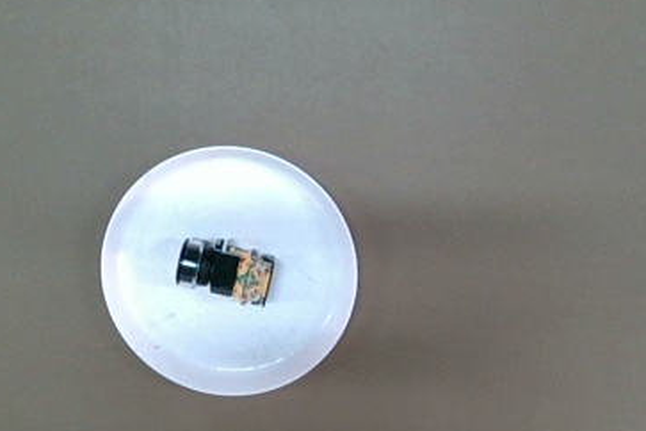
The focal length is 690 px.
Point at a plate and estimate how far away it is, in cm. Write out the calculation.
Position in the image: (209, 342)
Edges: (102, 270), (356, 270)
Apparent span = 356 − 102 = 254 px
Physical span ≈ 18.4 cm
Depth = focal length × physical span ÷ apparent span = 690 × 18.4 ÷ 254 = 50.0 cm
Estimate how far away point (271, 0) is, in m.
0.46
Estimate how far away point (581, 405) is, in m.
0.55
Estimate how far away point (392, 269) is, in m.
0.52
